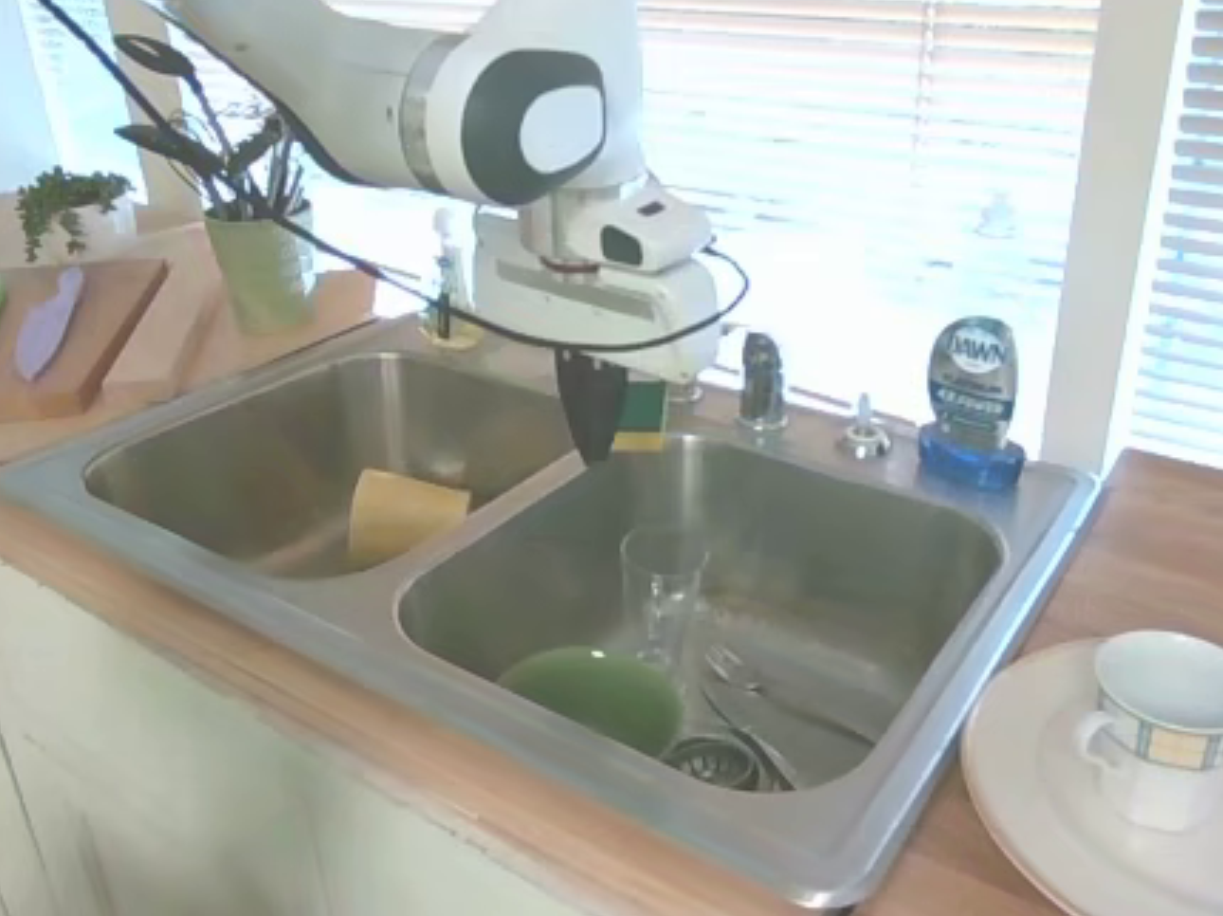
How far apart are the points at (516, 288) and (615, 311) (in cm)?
9.3
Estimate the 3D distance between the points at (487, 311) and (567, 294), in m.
0.09
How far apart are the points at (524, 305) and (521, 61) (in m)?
0.22
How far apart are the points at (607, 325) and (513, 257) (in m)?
0.09
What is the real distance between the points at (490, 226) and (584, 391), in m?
0.13
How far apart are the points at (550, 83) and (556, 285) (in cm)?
18.5
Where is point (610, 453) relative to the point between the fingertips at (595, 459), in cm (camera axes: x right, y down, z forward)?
1.1, -0.4, -0.4
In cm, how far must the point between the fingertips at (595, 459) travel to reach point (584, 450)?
1.5
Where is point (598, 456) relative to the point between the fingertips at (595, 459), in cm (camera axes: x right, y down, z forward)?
0.3, -0.3, -1.6
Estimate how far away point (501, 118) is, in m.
0.59
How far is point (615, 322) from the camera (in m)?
0.74
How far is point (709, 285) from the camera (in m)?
0.72
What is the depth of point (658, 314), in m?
0.71
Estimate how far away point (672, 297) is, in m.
0.69
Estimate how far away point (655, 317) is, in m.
0.71
